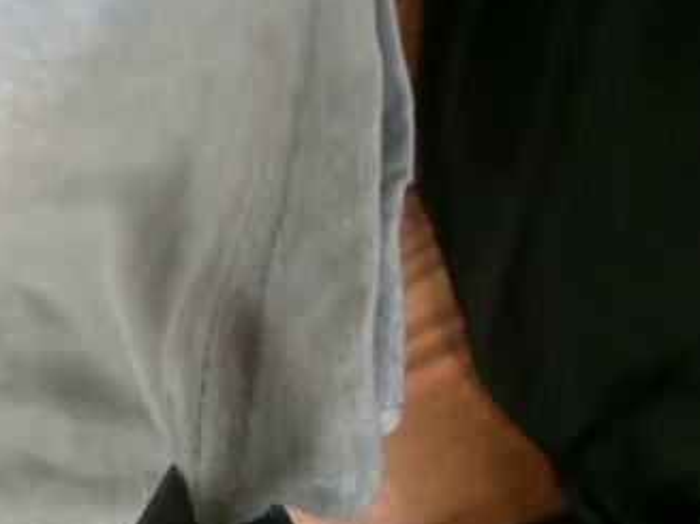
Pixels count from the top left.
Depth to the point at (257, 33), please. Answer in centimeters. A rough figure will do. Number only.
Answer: 26
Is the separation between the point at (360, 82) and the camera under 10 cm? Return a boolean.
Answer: False
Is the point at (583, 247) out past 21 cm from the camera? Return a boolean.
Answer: True
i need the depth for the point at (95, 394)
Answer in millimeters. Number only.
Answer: 300
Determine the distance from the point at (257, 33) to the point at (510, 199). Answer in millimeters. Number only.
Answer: 110
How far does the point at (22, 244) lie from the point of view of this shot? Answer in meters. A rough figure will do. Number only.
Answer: 0.28
